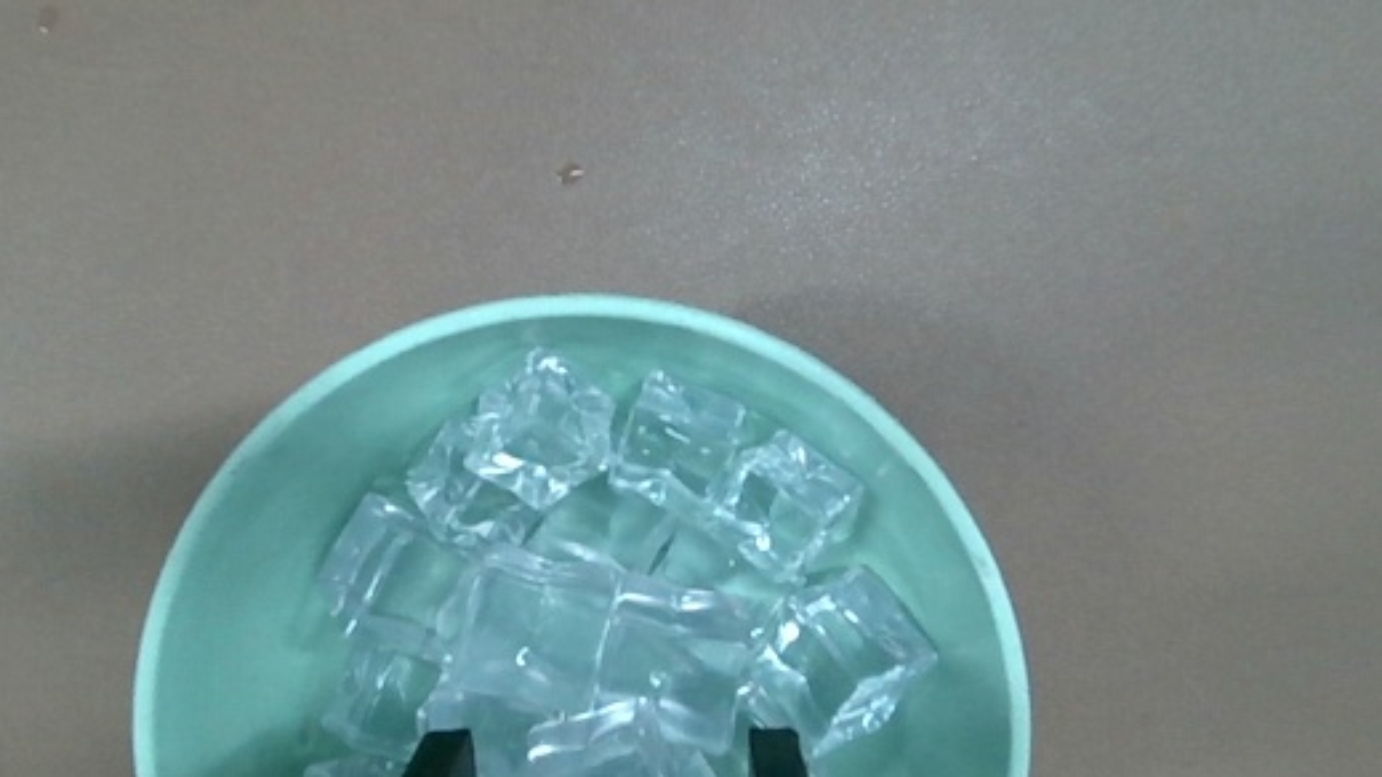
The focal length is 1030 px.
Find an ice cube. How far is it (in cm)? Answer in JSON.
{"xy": [786, 504], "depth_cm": 17.3}
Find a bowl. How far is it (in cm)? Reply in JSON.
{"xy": [235, 677], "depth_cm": 17.0}
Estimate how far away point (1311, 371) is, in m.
0.200
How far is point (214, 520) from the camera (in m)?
0.151
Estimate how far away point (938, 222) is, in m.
0.198
